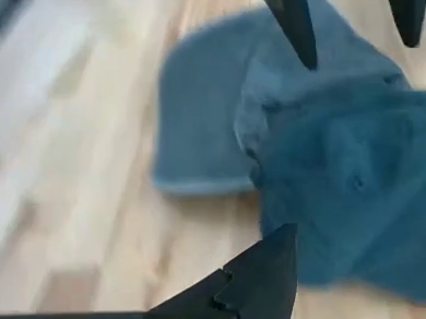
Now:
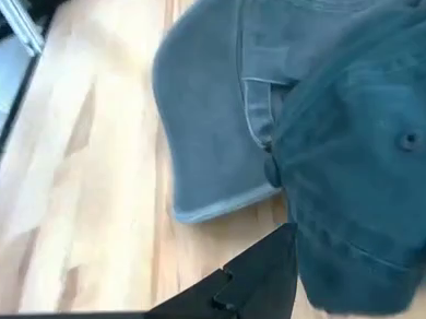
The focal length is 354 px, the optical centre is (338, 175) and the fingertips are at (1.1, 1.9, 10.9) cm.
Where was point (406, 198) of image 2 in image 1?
[347, 216]
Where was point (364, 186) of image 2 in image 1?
[324, 201]
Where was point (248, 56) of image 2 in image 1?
[252, 75]
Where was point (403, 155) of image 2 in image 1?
[353, 192]
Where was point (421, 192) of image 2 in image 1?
[356, 215]
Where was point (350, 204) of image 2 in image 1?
[312, 209]
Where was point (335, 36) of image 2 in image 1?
[325, 82]
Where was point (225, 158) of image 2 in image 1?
[209, 148]
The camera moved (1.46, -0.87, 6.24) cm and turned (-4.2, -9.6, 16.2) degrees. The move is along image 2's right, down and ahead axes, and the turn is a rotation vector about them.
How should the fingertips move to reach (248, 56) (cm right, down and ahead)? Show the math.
Same point in image 1: (252, 75)
Lens distortion: small
Corrected for the turn = (252, 75) rotated by (4.2, 9.6, -16.2) degrees = (283, 70)
Disparity in x = 283 − 248 = 35 px
Pixels from centre = 283 − 338 = -55 px
Depth = (focal length × move right − pixels from centre × move ahead) / disparity = (354 × 1.46 − (-55) × 6.24) / 35 = (516.84 − (-343.2)) / 35 = 860.04 / 35 = 24.6 cm
Right of the camera = (x − centre x) × depth / focal length = (248 − 338) × 24.6 / 354 = -6.3 cm
Down from the camera = (y − centre y) × depth / focal length = (56 − 175) × 24.6 / 354 = -8.3 cm
From the fingertips = (right, down, depth) − fingertips = (-6.3, -8.3, 24.6) − (1.1, 1.9, 10.9) = (-7.4, -10.2, 13.7) cm
Between the fingers? no
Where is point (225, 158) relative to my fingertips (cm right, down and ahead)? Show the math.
Same point in image 1: (209, 148)
Lens distortion: small
Corrected for the turn = (209, 148) rotated by (4.2, 9.6, -16.2) degrees = (266, 151)
Disparity in x = 266 − 225 = 41 px
Pixels from centre = 266 − 338 = -72 px
Depth = (focal length × move right − pixels from centre × move ahead) / disparity = (354 × 1.46 − (-72) × 6.24) / 41 = (516.84 − (-449.28)) / 41 = 966.12 / 41 = 23.6 cm
Right of the camera = (x − centre x) × depth / focal length = (225 − 338) × 23.6 / 354 = -7.5 cm
Down from the camera = (y − centre y) × depth / focal length = (158 − 175) × 23.6 / 354 = -1.1 cm
From the fingertips = (right, down, depth) − fingertips = (-7.5, -1.1, 23.6) − (1.1, 1.9, 10.9) = (-8.6, -3.0, 12.7) cm
Between the fingers? no
